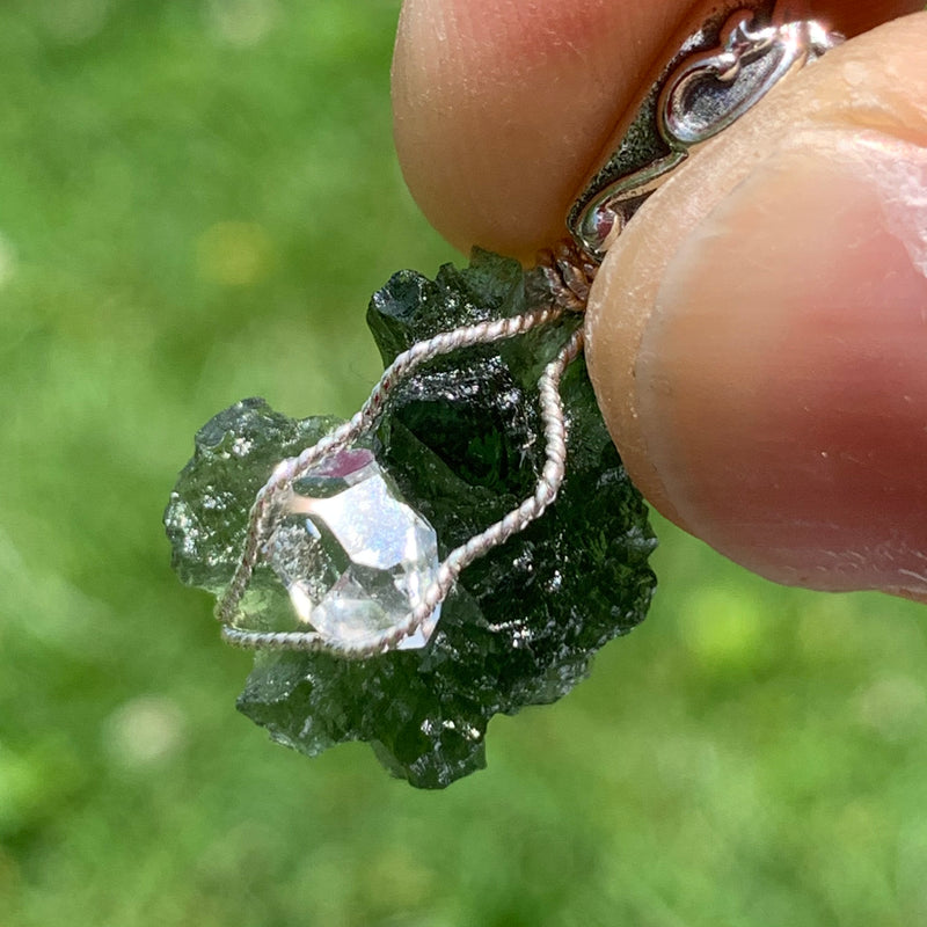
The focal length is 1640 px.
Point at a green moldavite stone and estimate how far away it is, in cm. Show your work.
Pixel: (457, 493)
Opposite edges: (364, 738), (535, 275)
Apparent span = √((535 - 364)² + (738 - 275)²) = 494 px
True span ≈ 2.4 cm
Distance from the camera = focal length × true span / apparent span = 1640 × 2.4 / 494 = 8.0 cm
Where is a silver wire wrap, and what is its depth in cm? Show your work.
Pixel: (369, 424)
Opposite edges: (230, 643), (581, 330)
Apparent span = √((581 - 230)² + (643 - 330)²) = 470 px
True span ≈ 2.2 cm
Distance from the camera = focal length × true span / apparent span = 1640 × 2.2 / 470 = 7.7 cm
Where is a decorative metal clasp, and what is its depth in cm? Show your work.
Pixel: (691, 114)
Opposite edges: (570, 232), (811, 21)
Apparent span = √((811 - 570)² + (232 - 21)²) = 320 px
True span ≈ 1.5 cm
Distance from the camera = focal length × true span / apparent span = 1640 × 1.5 / 320 = 7.7 cm
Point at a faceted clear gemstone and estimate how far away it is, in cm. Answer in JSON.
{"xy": [355, 552], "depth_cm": 7.8}
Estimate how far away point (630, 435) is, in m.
0.072
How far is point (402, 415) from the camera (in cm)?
8.0
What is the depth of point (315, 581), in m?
0.079
